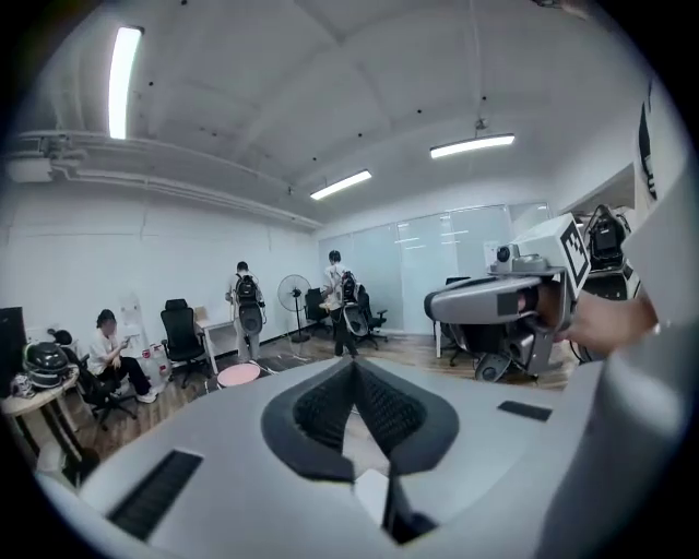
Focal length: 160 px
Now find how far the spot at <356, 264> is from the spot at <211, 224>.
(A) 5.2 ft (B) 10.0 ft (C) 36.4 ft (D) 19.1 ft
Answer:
B
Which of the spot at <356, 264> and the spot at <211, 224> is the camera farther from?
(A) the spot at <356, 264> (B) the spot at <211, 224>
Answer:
A
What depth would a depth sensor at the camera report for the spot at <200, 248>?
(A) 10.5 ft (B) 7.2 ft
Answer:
B
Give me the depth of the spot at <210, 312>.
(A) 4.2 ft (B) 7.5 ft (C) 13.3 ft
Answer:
B
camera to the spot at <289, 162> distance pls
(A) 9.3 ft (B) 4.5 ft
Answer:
A
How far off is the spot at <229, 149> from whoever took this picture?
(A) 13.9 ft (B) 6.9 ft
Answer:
B
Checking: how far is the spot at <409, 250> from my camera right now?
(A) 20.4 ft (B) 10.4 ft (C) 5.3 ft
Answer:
B
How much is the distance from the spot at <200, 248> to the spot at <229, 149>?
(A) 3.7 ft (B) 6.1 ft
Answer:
B
